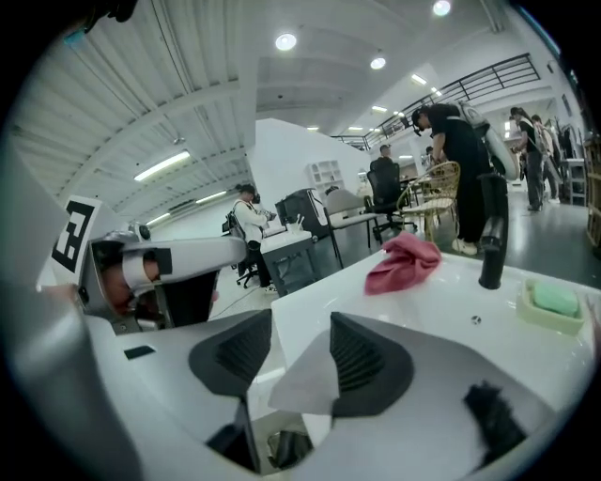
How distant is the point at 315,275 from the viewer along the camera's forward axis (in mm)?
1118

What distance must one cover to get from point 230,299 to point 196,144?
2.881 meters

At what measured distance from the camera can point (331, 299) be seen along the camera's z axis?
0.928 ft

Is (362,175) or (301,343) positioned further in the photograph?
(362,175)

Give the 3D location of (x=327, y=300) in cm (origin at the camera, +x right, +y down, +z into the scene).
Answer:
(5.0, 12.3, 28.3)

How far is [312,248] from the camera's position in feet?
3.533

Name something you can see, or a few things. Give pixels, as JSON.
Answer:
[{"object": "grey towel", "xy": [307, 377]}]

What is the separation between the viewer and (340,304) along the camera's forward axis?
262 mm

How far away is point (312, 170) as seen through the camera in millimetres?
3545

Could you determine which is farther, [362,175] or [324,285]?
[362,175]

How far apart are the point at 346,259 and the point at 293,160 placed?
3069mm

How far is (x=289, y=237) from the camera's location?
1164 millimetres

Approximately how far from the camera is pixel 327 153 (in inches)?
148.28

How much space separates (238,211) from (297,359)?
5.487 ft

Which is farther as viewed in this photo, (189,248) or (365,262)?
(365,262)

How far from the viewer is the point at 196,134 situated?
1.740 metres

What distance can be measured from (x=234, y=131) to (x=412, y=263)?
3.228 metres

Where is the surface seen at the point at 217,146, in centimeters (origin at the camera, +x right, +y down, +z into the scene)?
(-178.9, -199.6, 234.3)
